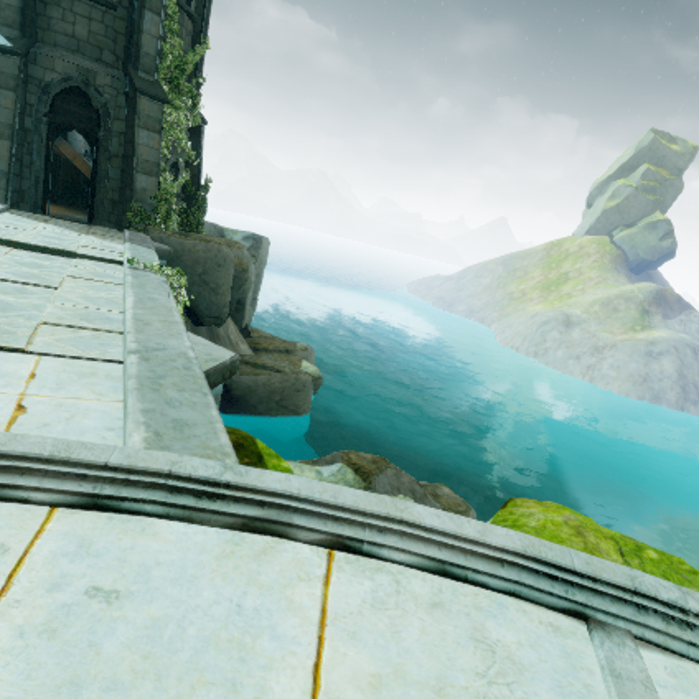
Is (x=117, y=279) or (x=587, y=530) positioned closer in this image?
(x=587, y=530)

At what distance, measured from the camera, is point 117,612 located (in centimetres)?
214

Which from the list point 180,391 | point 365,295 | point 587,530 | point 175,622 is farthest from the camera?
point 365,295

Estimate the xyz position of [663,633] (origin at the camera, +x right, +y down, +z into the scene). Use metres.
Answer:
(1.72, 1.56, 2.74)

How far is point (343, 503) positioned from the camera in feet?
10.1

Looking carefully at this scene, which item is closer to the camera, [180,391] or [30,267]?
[180,391]

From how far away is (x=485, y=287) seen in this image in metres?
66.4

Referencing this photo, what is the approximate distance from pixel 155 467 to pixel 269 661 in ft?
4.45

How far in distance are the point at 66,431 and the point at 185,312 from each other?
45.2 feet

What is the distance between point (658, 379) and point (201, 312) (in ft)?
113

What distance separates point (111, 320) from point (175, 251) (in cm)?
943

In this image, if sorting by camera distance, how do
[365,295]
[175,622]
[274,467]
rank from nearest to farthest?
[175,622] < [274,467] < [365,295]

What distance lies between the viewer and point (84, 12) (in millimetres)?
14759

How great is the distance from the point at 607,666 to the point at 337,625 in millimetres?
1334

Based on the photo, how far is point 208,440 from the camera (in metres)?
3.57

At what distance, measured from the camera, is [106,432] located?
12.6ft

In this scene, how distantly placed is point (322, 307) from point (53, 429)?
63.9 m

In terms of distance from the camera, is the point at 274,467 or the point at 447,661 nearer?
the point at 447,661

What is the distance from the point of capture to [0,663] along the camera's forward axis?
180 cm

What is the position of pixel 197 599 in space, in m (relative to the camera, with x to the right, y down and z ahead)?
(-0.69, 1.14, 2.31)

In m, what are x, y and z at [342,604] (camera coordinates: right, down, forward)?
(-0.04, 1.26, 2.49)

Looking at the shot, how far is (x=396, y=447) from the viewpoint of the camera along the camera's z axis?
36753 millimetres

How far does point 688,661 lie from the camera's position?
2.65m
